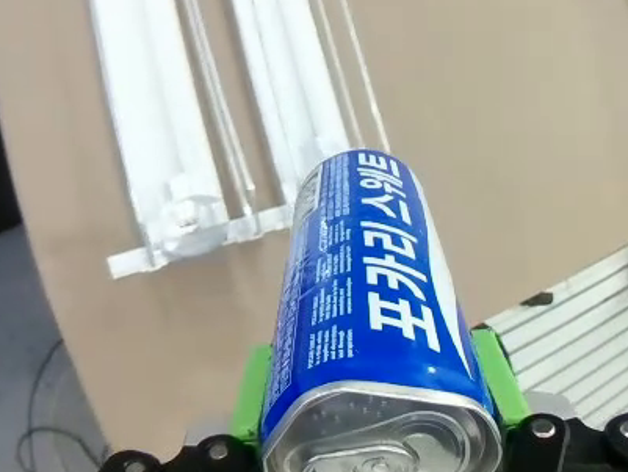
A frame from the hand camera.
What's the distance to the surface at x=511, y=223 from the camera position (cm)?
Maybe 53.6 cm.
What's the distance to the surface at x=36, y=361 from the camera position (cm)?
Maybe 122.6 cm.
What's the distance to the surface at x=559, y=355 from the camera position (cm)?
Maybe 71.5 cm.
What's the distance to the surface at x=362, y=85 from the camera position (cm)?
Maybe 49.4 cm.
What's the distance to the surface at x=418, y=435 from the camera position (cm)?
Maybe 11.4 cm.
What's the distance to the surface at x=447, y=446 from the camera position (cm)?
Maybe 11.5 cm.
